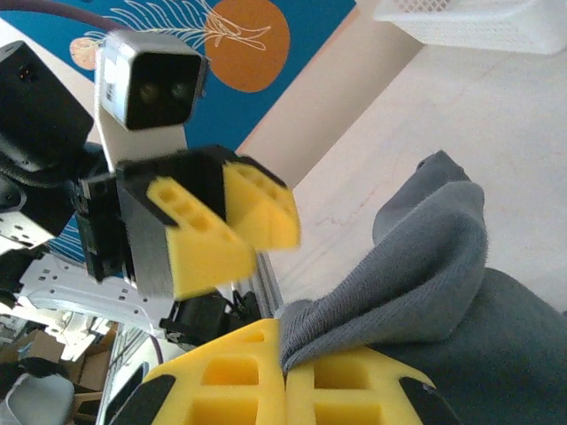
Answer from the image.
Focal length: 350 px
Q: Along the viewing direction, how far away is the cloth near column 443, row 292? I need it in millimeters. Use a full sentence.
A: Seen from the camera, the cloth near column 443, row 292 lies at a depth of 77 millimeters.
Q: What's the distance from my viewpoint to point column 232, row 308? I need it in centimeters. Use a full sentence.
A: The estimated depth of point column 232, row 308 from the camera is 59.5 centimeters.
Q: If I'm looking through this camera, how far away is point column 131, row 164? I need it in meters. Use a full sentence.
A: In this image, the depth of point column 131, row 164 is roughly 0.179 meters.
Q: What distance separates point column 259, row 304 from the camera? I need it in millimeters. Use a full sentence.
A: Measured from the camera, point column 259, row 304 is 592 millimeters away.
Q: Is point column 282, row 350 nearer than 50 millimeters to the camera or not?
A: No
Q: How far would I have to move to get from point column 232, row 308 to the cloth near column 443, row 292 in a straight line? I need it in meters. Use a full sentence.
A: From point column 232, row 308 to the cloth near column 443, row 292 it is 0.552 meters.
